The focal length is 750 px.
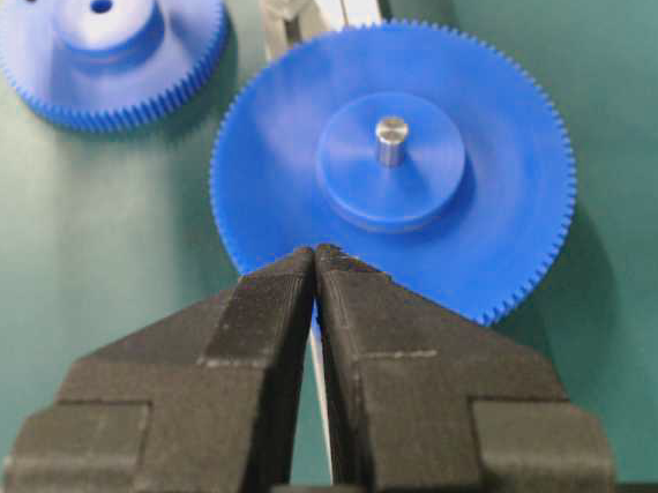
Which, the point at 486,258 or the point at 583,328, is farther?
the point at 583,328

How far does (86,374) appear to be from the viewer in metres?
0.079

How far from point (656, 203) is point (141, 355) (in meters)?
0.327

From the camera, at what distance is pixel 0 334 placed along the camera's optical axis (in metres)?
0.349

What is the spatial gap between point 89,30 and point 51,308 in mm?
142

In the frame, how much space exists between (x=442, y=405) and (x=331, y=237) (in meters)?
0.230

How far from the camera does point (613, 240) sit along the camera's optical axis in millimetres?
352

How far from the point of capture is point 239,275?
35.5cm

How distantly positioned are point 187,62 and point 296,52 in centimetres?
7.5

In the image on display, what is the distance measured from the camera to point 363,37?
337mm

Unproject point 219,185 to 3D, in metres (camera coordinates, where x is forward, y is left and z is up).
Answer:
(0.314, 0.046, 0.026)

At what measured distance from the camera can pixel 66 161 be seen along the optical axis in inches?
15.14

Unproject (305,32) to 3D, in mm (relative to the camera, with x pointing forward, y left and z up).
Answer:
(381, 12, 108)

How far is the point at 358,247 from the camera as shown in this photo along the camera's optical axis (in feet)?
0.993

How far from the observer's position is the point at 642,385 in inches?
12.79

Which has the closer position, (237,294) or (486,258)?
(237,294)

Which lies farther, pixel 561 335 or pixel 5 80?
pixel 5 80

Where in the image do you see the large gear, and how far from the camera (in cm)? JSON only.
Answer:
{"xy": [394, 177], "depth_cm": 30.0}
